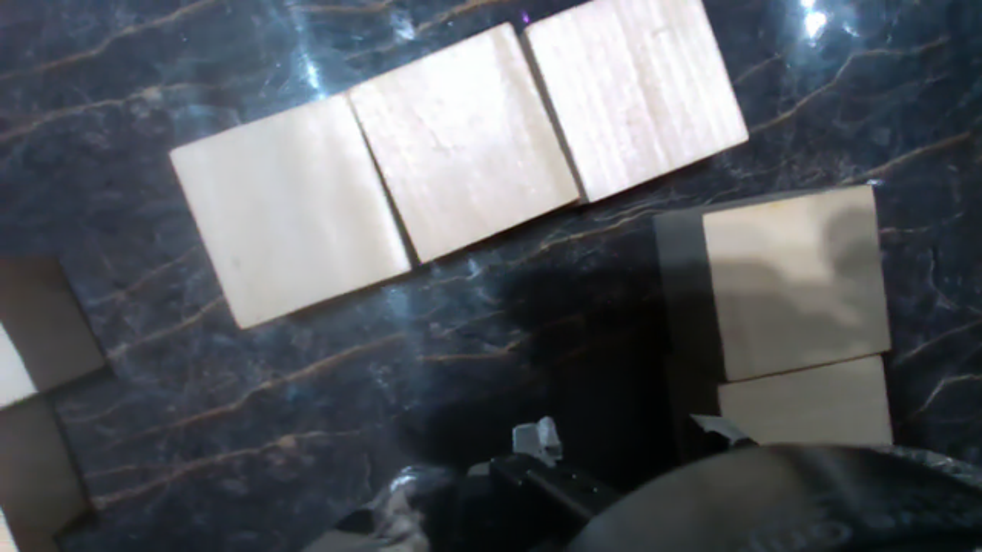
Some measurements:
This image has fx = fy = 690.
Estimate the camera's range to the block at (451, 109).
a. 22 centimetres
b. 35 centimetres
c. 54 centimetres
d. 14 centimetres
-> a
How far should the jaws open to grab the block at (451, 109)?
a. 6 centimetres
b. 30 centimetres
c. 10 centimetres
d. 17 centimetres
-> a
